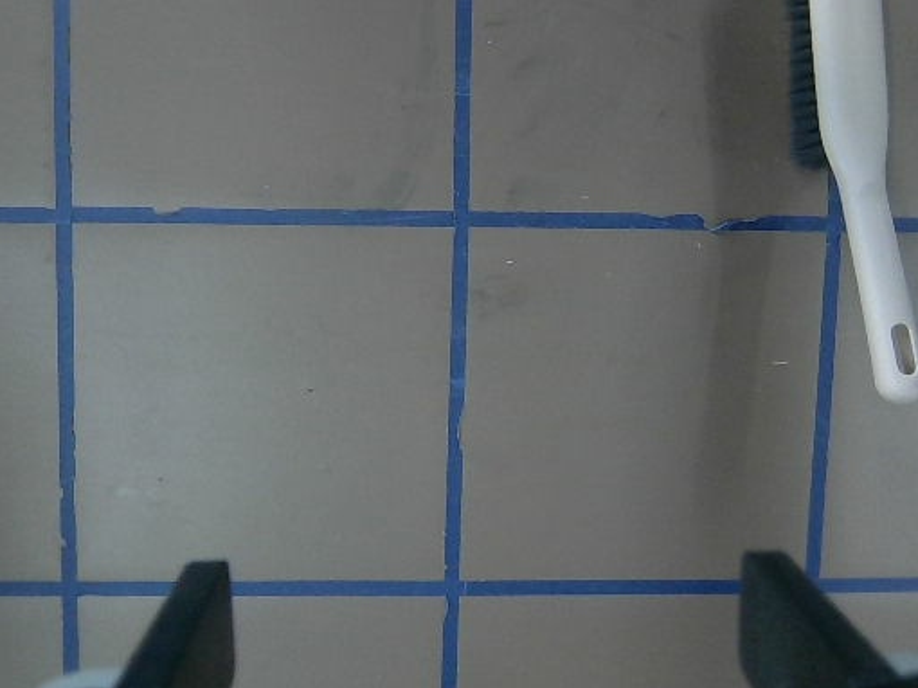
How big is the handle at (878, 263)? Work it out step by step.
Actual size ≈ 12.3 cm
Opposite edges: (864, 184), (904, 402)
Apparent size = sqrt((904 - 864)^2 + (402 - 184)^2) = 222 px
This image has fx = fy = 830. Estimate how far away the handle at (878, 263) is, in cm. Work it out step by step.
Distance from the camera = focal length * actual size / apparent size = 830 * 12.3 / 222 = 46.0 cm
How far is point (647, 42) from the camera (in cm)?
51.8
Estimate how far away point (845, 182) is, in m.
0.478
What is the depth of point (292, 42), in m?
0.509
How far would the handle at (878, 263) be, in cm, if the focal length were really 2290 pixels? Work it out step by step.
Distance from the camera = focal length * actual size / apparent size = 2290 * 12.3 / 222 = 126.9 cm
